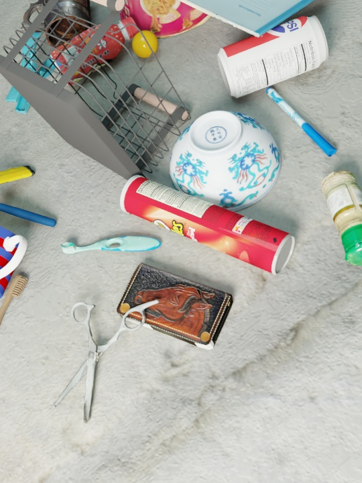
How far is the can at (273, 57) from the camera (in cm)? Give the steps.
Opposite edges: (221, 74), (325, 35)
Actual span across the view: about 14.9 cm
Apparent span = sqrt((325 - 221)^2 + (74 - 35)^2) = 111 px
Focal length: about 620 px
Depth = focal length * actual span / apparent span = 620 * 14.9 / 111 = 83.2 cm
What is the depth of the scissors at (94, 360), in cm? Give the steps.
Opposite edges: (156, 299), (84, 421)
Actual span across the view: about 16.3 cm
Apparent span = sqrt((156 - 84)^2 + (421 - 299)^2) = 142 px
Depth = focal length * actual span / apparent span = 620 * 16.3 / 142 = 71.2 cm
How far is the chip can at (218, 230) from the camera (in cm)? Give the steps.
Opposite edges: (123, 190), (290, 257)
Actual span across the view: about 21.8 cm
Apparent span = sqrt((290 - 123)^2 + (257 - 190)^2) = 180 px
Depth = focal length * actual span / apparent span = 620 * 21.8 / 180 = 75.1 cm
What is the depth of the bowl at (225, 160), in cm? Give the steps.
Opposite edges: (170, 160), (281, 160)
Actual span across the view: about 14.0 cm
Apparent span = 281 - 170 = 111 px
Depth = focal length * actual span / apparent span = 620 * 14.0 / 111 = 78.2 cm
